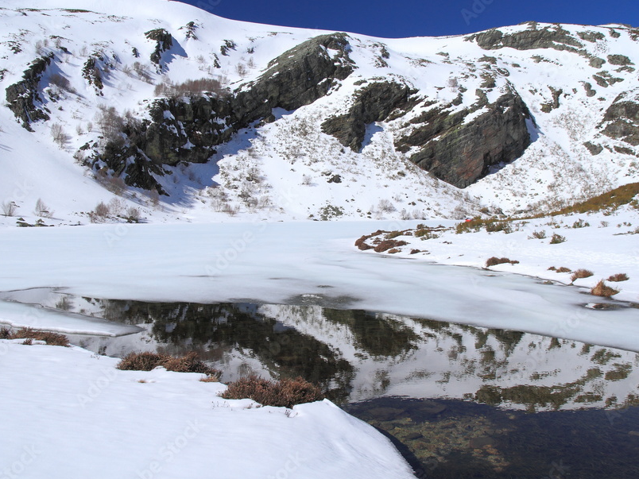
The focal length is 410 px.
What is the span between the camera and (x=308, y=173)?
5980 cm

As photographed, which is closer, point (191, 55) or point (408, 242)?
point (408, 242)

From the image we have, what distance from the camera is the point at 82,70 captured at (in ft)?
192

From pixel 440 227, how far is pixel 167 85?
5310 centimetres

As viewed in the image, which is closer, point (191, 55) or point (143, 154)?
point (143, 154)

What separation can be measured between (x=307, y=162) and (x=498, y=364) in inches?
2251

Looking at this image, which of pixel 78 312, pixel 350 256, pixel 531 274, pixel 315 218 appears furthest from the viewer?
pixel 315 218

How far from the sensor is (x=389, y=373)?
6.34 m

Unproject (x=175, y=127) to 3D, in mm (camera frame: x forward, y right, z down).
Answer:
(57596, -20233, -15750)

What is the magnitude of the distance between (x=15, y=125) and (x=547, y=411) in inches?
2296

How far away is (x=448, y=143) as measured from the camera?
2620 inches

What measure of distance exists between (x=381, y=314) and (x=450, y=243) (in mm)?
12776

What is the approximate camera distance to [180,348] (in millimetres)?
7464

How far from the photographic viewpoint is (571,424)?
15.7ft

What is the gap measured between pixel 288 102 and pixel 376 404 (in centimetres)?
7185

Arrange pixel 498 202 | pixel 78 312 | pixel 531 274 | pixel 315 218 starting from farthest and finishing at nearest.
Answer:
1. pixel 498 202
2. pixel 315 218
3. pixel 531 274
4. pixel 78 312

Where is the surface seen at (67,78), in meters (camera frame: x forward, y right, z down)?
(56.43, -34.65, -22.19)

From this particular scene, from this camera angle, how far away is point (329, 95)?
2868 inches

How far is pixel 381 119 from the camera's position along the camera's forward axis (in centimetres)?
7250

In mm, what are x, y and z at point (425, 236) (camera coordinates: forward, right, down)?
(24427, 6335, -199)

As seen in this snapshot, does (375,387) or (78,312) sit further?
(78,312)

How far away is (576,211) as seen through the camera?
22529 mm

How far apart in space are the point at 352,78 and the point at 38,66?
47789mm
